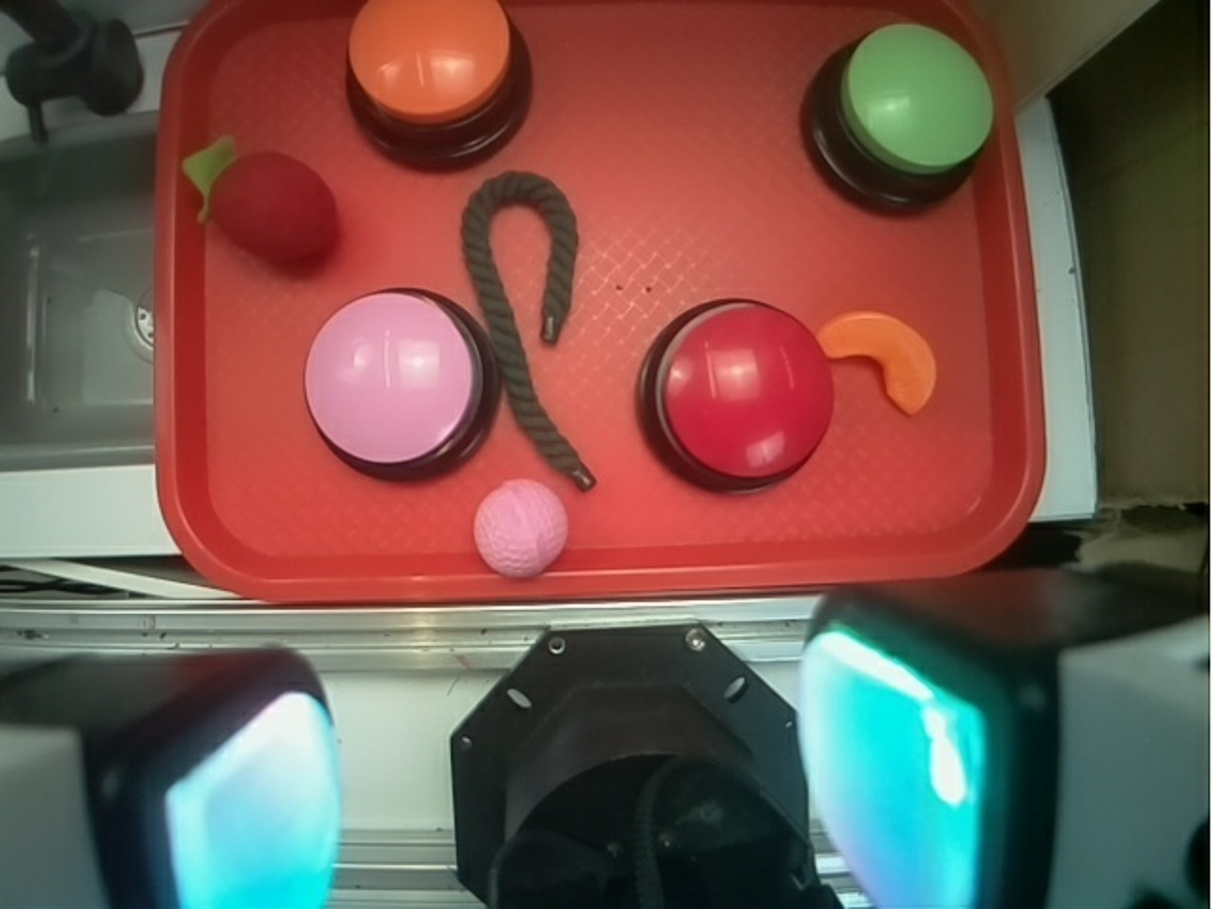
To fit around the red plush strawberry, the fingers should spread 1.7 in.
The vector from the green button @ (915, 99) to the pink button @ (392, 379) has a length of 10.1 in.
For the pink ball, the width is 1.6 in.
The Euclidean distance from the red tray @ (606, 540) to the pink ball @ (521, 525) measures 1.9 in.
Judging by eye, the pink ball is 10.0 in from the camera.
